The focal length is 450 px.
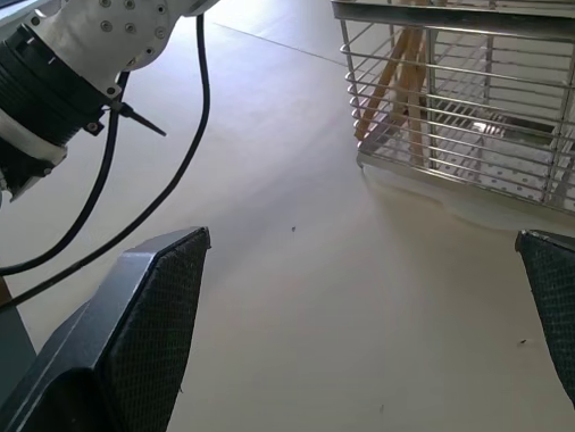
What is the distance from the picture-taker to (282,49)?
1.838ft

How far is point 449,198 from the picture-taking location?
0.33m

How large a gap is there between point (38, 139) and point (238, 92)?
29.0 centimetres

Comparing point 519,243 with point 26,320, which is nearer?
point 519,243

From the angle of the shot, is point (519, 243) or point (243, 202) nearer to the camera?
point (519, 243)

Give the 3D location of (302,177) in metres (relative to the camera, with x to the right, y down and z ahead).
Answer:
(0.013, -0.033, 0.384)

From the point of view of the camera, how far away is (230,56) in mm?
580

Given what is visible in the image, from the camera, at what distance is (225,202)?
0.38 metres

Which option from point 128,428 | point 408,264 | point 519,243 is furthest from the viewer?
point 408,264

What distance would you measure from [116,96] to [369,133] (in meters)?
0.20

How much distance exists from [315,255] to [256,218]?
0.215 feet

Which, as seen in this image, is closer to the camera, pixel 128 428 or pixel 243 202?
pixel 128 428

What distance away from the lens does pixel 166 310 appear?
0.252ft

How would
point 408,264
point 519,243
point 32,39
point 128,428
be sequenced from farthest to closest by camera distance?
point 408,264 → point 32,39 → point 519,243 → point 128,428

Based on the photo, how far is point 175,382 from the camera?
0.08 m

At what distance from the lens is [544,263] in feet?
0.30

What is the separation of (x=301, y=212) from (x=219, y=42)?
0.37 m

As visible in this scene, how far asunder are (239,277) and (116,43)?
0.17 metres

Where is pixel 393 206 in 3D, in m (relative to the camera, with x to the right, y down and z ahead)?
(0.080, -0.007, 0.337)

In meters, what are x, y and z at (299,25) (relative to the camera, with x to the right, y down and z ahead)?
(0.016, -0.256, 0.599)

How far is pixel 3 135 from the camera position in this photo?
0.24 meters

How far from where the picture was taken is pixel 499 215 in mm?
303
